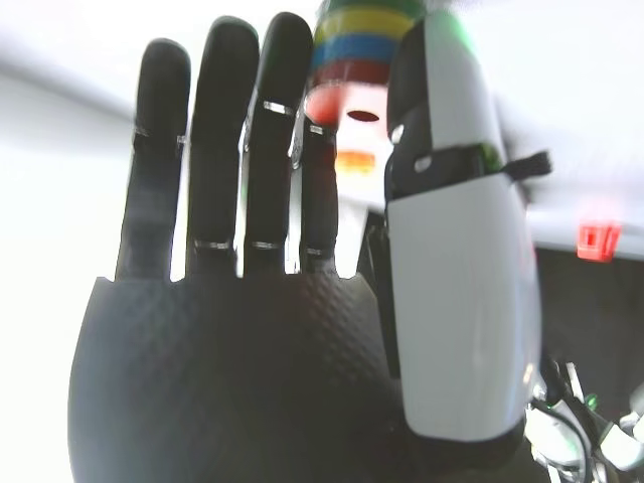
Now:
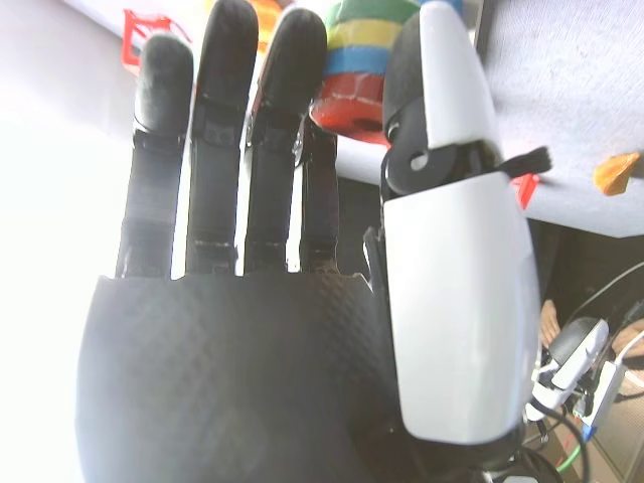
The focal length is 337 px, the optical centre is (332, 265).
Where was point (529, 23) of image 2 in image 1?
[534, 145]
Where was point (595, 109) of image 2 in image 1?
[623, 184]
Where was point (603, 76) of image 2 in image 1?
[612, 166]
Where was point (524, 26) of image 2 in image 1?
[531, 147]
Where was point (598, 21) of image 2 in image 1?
[583, 141]
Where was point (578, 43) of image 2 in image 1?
[577, 152]
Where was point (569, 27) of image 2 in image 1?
[564, 145]
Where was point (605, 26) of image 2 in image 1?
[590, 143]
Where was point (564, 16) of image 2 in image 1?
[556, 141]
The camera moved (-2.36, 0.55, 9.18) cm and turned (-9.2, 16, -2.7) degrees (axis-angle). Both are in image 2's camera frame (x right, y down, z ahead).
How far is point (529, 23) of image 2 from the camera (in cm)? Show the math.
Match in image 1: (534, 145)
Lens distortion: too large to triangulate
Depth ≈ 18.3 cm
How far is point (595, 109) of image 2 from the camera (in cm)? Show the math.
Match in image 1: (623, 184)
Lens distortion: too large to triangulate
Depth ≈ 25.0 cm
